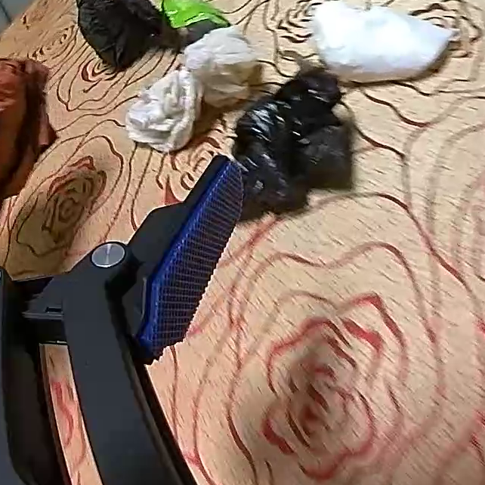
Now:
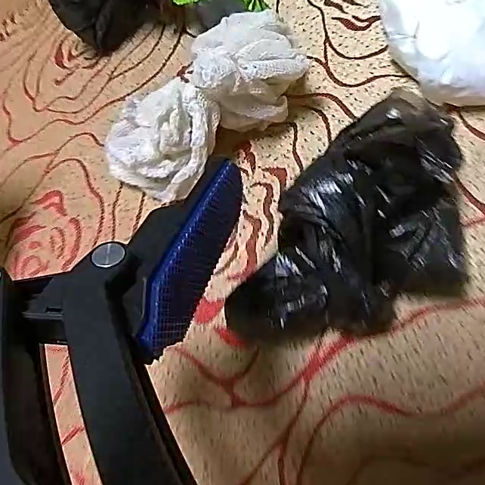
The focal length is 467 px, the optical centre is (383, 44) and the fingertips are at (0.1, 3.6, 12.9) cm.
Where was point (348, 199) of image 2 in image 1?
[272, 118]
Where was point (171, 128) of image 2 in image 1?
[172, 95]
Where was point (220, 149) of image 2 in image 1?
[205, 118]
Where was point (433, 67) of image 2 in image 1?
[335, 54]
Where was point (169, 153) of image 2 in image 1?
[170, 113]
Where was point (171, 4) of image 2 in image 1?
[169, 31]
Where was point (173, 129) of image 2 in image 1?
[173, 96]
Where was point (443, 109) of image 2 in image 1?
[349, 84]
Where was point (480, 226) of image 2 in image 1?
[368, 151]
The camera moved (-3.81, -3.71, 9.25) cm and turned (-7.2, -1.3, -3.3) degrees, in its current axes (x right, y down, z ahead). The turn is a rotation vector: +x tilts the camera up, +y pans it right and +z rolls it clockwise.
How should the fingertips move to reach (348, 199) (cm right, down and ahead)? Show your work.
Same point in image 1: (272, 118)
Lens distortion: small
With the camera's turn undone = (272, 118) rotated by (7.2, 1.3, 3.3) degrees = (282, 52)
Shift in y = 52 - 199 = -147 px
Pixels from centre = 52 - 44 = 8 px
Depth = (focal length * move down - pixels from centre * move ahead) / shift = (467 * (-3.71) - 8 * 9.25) / (-147) = (-1732.57 - 74) / (-147) = -1806.57 / (-147) = 12.3 cm
Right of the camera ~ -1.0 cm
Down from the camera ~ 4.2 cm
Offset = (right, down, depth) - fingertips = (-1.0, 4.2, 12.3) - (0.1, 3.6, 12.9) = (-1.1, 0.6, -0.6) cm
Is that point where the fingertips would close? yes
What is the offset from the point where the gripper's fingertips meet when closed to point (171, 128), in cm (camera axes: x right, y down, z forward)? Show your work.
Same point in image 1: (172, 95)
Lens distortion: significant, but it mostly cancels in the depth
With the camera's turn undone = (172, 95) rotated by (7.2, 1.3, 3.3) degrees = (185, 24)
Shift in y = 24 - 128 = -104 px
Pixels from centre = 24 - 44 = -20 px
Depth = (focal length * move down - pixels from centre * move ahead) / shift = (467 * (-3.71) - (-20) * 9.25) / (-104) = (-1732.57 - (-185)) / (-104) = -1547.57 / (-104) = 14.9 cm
Right of the camera ~ -7.5 cm
Down from the camera ~ 2.9 cm
Offset = (right, down, depth) - fingertips = (-7.5, 2.9, 14.9) - (0.1, 3.6, 12.9) = (-7.6, -0.7, 2.0) cm
Is that point where the fingertips would close? no
